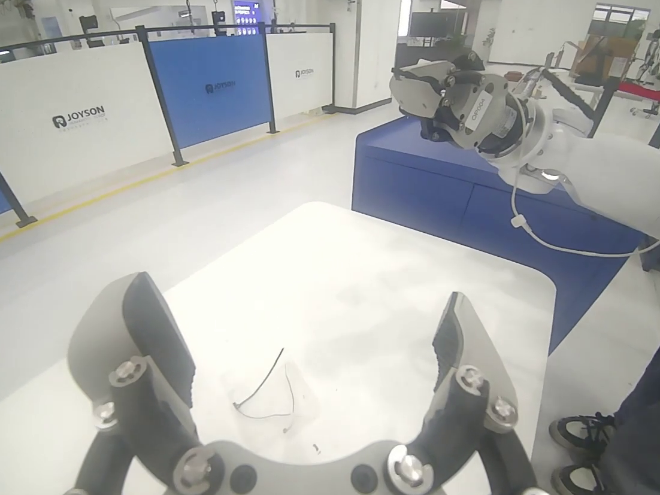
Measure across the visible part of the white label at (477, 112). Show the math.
True size ≈ 3.8 cm
Edge pixels: (469, 129), (488, 93)
Apparent size = √((488 - 469)² + (129 - 93)²) = 41 px
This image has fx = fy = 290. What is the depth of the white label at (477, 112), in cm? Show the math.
Distance from the camera = focal length × true size / apparent size = 290 × 3.8 / 41 = 26.9 cm
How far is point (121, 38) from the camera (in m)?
2.325
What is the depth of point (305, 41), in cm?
366.2
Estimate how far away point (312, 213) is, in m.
0.744
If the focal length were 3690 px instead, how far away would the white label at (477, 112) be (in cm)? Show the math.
Distance from the camera = focal length × true size / apparent size = 3690 × 3.8 / 41 = 342.0 cm
